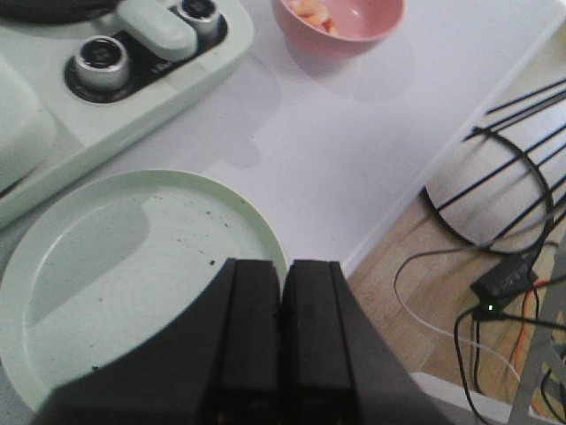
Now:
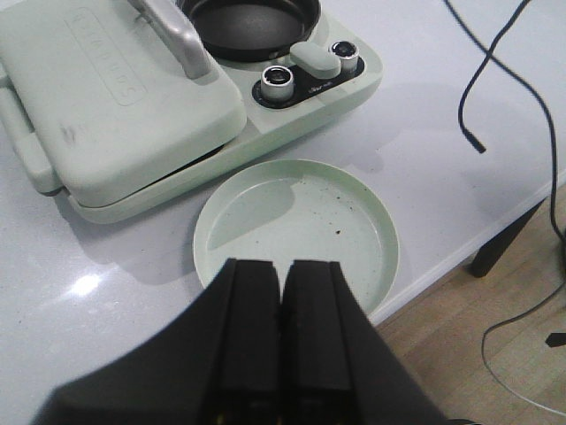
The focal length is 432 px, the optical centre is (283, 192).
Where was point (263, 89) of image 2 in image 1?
[82, 74]
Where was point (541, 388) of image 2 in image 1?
[407, 301]
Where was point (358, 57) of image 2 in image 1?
[220, 17]
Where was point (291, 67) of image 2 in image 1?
[122, 36]
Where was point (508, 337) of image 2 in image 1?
[378, 260]
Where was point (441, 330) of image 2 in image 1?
hidden
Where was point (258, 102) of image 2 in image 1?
[76, 93]
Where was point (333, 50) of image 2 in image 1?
[183, 7]
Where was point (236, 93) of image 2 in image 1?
[28, 100]
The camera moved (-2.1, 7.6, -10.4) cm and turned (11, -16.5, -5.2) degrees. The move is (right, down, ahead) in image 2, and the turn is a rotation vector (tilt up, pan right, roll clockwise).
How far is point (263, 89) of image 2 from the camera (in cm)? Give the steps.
Match in image 1: (82, 74)
Lens distortion: small
Corrected for the turn = (82, 74) rotated by (-11, 16.5, 5.2) degrees = (229, 156)
Disparity in y = 156 - 89 = 67 px
Pixels from centre = 156 - 192 = -36 px
Depth = (focal length * move down - pixels from centre * move ahead) / disparity = (432 * 7.6 - (-36) * (-10.4)) / 67 = (3283.2 - 374.4) / 67 = 2908.8 / 67 = 43.4 cm
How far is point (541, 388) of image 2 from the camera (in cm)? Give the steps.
Match in image 1: (407, 301)
Lens distortion: small
Corrected for the turn = (407, 301) rotated by (-11, 16.5, 5.2) degrees = (558, 439)
Disparity in y = 439 - 388 = 51 px
Pixels from centre = 439 - 192 = 247 px
Depth = (focal length * move down - pixels from centre * move ahead) / disparity = (432 * 7.6 - 247 * (-10.4)) / 51 = (3283.2 - (-2568.8)) / 51 = 5852 / 51 = 114.7 cm
